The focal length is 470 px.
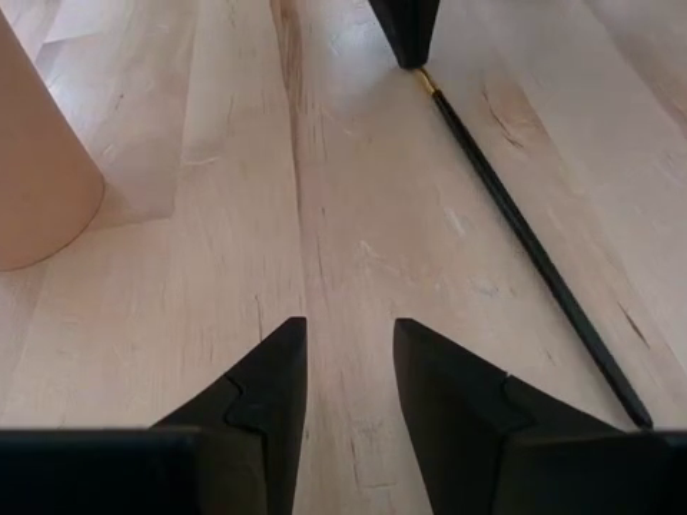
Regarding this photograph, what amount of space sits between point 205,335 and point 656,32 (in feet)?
0.703

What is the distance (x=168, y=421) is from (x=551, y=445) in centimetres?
4.6

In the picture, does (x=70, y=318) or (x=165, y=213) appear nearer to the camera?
(x=70, y=318)

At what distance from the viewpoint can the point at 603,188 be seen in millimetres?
155

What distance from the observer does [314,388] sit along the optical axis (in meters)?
0.124

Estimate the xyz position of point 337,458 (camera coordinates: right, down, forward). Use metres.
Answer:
(-0.002, 0.050, 0.114)

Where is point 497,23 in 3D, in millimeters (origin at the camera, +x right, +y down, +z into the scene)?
(69, -105, 214)

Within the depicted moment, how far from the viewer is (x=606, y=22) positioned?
0.676 ft

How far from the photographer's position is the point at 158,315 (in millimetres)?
142

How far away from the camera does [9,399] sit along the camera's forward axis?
0.129 metres

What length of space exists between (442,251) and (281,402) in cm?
8.9

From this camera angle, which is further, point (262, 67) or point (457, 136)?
point (262, 67)

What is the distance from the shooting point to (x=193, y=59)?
0.224m

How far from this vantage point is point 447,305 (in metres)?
0.135

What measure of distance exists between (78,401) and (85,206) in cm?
7.5

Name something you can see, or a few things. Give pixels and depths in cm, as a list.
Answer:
- thin dark-handled paintbrush (533, 243): 14.3 cm

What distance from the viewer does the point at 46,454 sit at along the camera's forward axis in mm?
33
